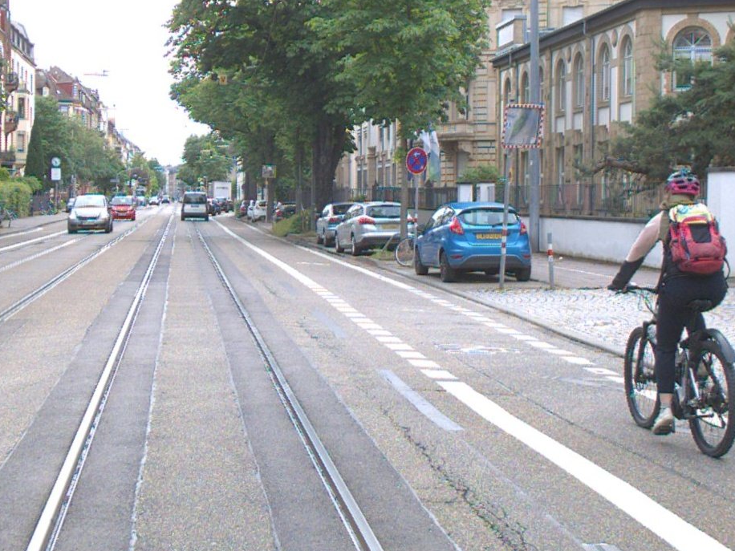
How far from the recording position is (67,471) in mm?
7099

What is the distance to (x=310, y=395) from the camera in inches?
397

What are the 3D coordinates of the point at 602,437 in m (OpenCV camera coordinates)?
(1.56, 1.03, 8.96)

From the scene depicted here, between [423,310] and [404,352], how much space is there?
5.09 m

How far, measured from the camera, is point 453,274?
1047 inches

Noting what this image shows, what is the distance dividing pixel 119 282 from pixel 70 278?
147cm

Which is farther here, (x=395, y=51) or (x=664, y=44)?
(x=664, y=44)

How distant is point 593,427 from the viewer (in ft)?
30.9

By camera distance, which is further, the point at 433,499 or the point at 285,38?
the point at 285,38

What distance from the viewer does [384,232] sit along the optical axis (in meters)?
36.2

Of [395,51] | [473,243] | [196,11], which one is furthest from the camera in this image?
[196,11]

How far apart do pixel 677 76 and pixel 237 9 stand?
18.2m

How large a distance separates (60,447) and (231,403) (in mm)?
2008

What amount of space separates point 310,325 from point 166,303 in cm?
343

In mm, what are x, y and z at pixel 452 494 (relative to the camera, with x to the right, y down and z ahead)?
(433, 1083, 6879)

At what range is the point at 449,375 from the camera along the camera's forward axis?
1172cm

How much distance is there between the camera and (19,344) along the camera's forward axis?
13013mm

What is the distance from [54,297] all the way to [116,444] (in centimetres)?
1139

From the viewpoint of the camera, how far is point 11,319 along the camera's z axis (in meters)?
15.6

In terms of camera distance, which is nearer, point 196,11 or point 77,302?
point 77,302

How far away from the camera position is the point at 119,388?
33.4 ft

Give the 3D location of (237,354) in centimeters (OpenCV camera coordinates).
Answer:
(-126, 72, 1252)

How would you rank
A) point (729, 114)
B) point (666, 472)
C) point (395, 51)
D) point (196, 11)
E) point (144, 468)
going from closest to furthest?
point (144, 468) < point (666, 472) < point (395, 51) < point (729, 114) < point (196, 11)
